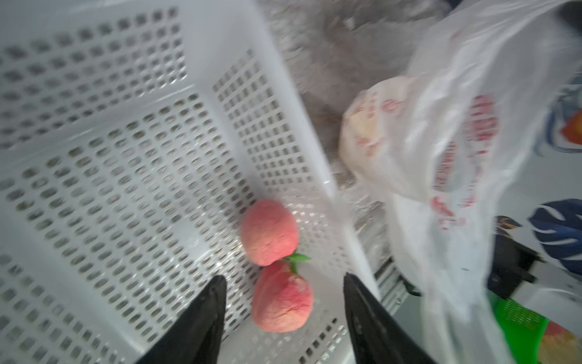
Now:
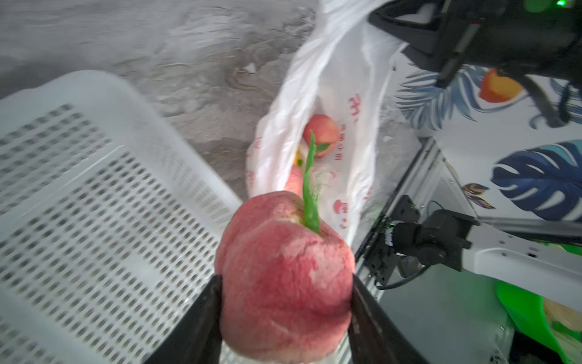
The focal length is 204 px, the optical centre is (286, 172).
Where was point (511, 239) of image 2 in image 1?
[579, 285]
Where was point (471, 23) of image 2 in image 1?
out of view
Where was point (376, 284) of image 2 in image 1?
[404, 289]
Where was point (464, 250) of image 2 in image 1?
[524, 282]
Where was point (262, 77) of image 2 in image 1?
[358, 38]
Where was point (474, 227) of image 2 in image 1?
[537, 262]
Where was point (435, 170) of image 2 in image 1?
hidden
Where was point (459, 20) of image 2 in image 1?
out of view
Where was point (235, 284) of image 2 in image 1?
moved
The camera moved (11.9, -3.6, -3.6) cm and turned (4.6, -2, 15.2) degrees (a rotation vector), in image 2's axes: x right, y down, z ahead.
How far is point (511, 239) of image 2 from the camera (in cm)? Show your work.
In image 1: (579, 285)
Lens distortion: small, but non-square pixels can throw off triangulation
Depth by eye ~ 29.8 cm
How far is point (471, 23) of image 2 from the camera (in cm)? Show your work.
In image 1: out of view, so can't triangulate
Depth by eye ~ 18.6 cm
